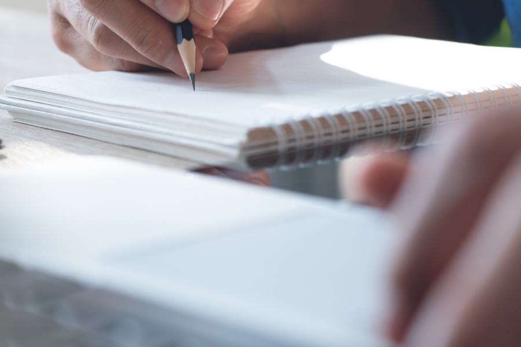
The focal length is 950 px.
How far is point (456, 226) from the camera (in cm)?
18.0
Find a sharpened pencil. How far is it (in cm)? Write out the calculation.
Location: (187, 47)
Edge pixels: (182, 21), (193, 89)
Span in the image = √((193 − 182)² + (89 − 21)²) = 69 px
Real span ≈ 3.0 cm
Distance from the camera = focal length × real span / span in the image = 950 × 3.0 / 69 = 41.3 cm
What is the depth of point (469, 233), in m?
0.180
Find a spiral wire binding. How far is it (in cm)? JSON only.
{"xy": [400, 122], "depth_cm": 32.2}
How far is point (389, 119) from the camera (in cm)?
32.0
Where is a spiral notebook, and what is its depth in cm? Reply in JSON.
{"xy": [300, 97], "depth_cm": 34.6}
